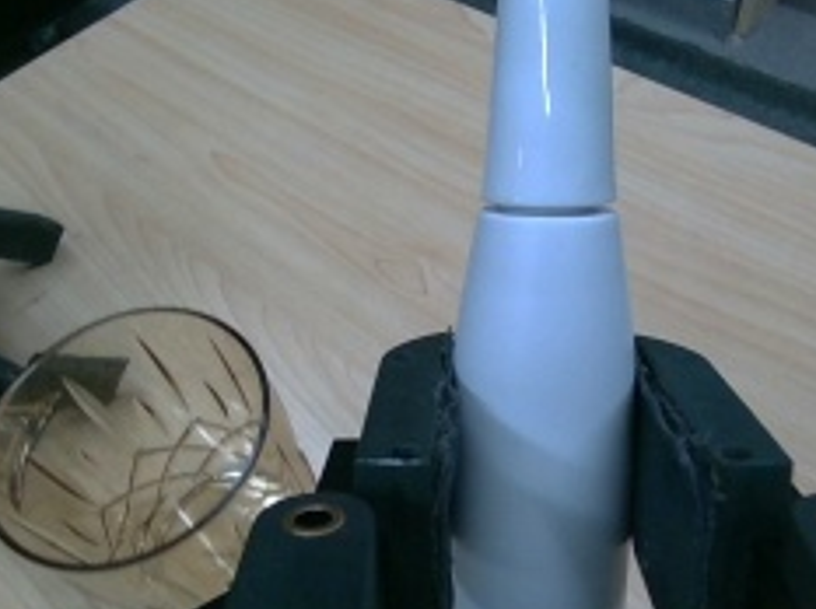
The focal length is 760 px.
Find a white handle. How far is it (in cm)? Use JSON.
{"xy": [544, 421], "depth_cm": 8.8}
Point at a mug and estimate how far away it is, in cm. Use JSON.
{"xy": [127, 439], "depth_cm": 24.3}
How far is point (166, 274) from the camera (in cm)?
36.2
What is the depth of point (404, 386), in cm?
8.9
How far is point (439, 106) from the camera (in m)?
0.42
